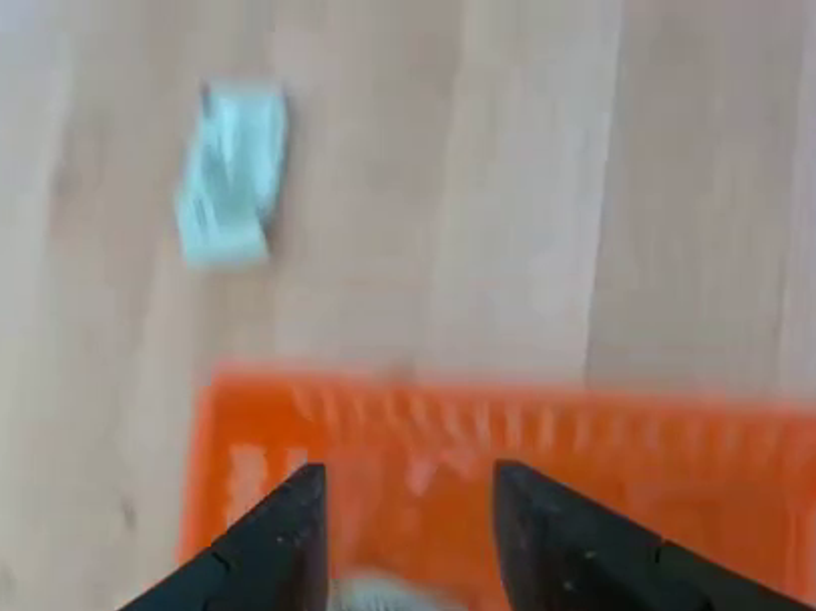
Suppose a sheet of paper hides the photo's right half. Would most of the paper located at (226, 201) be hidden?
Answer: No.
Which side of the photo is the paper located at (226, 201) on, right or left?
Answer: Left.
